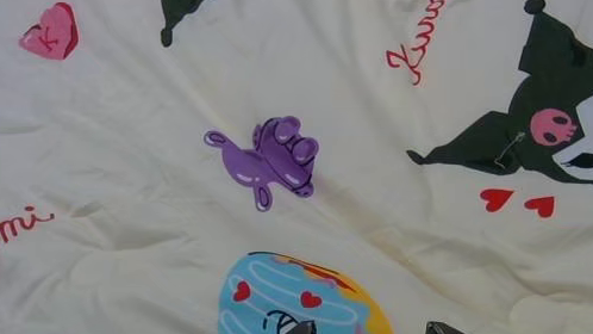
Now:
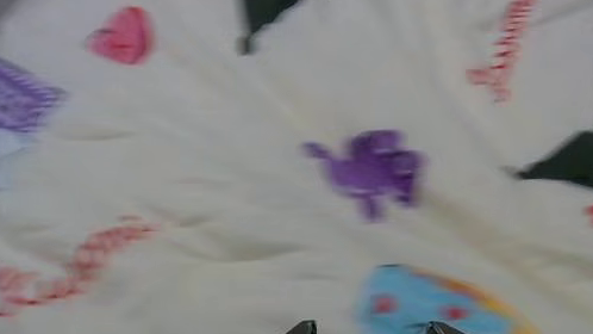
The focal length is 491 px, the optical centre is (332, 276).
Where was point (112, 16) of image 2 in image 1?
[45, 12]
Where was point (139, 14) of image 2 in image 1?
[69, 10]
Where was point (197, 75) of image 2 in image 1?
[115, 68]
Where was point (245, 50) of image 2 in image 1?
[168, 42]
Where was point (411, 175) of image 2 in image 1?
[310, 163]
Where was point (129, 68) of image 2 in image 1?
[54, 63]
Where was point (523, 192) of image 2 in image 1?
[420, 178]
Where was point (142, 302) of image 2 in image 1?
[27, 289]
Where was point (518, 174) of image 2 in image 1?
[417, 159]
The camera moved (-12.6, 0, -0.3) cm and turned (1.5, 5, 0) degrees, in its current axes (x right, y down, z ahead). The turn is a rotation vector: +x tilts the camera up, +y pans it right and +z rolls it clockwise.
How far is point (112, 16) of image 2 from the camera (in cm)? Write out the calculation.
In image 1: (45, 12)
Lens distortion: small
Without the rotation = (45, 12) rotated by (-1.5, -5, 0) degrees = (-11, 14)
Parallax in x = -11 - 112 = -123 px
Pixels from centre = -11 - 332 = -343 px
Depth = (focal length * move right - pixels from centre * move ahead) / parallax = (491 * (-12.6) - (-343) * (-0.3)) / (-123) = (-6186.6 - 102.9) / (-123) = -6289.5 / (-123) = 51.1 cm
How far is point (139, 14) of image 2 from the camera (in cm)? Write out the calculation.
In image 1: (69, 10)
Lens distortion: small
Without the rotation = (69, 10) rotated by (-1.5, -5, 0) degrees = (15, 13)
Parallax in x = 15 - 139 = -124 px
Pixels from centre = 15 - 332 = -317 px
Depth = (focal length * move right - pixels from centre * move ahead) / parallax = (491 * (-12.6) - (-317) * (-0.3)) / (-124) = (-6186.6 - 95.1) / (-124) = -6281.7 / (-124) = 50.7 cm
